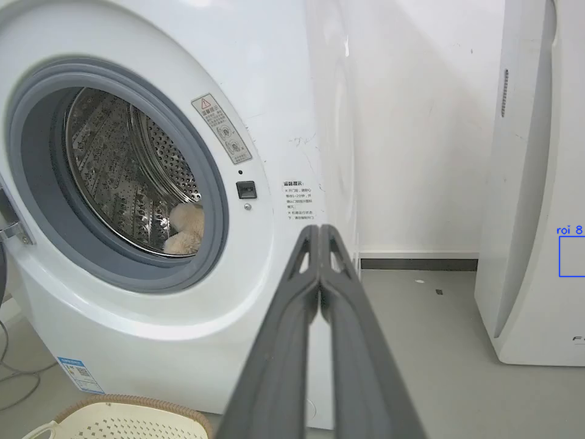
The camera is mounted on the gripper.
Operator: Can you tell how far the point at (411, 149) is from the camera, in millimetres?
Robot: ~757mm
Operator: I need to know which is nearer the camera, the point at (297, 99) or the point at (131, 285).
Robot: The point at (297, 99)
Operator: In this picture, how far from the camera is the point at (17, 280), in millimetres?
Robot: ~542mm
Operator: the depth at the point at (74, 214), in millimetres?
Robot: ~534mm
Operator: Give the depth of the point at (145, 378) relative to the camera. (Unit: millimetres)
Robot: ~590mm
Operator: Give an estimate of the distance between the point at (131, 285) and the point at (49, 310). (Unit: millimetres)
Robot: ~199mm
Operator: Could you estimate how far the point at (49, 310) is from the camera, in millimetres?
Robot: ~560mm
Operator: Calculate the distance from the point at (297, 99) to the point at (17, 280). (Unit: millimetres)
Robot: ~592mm
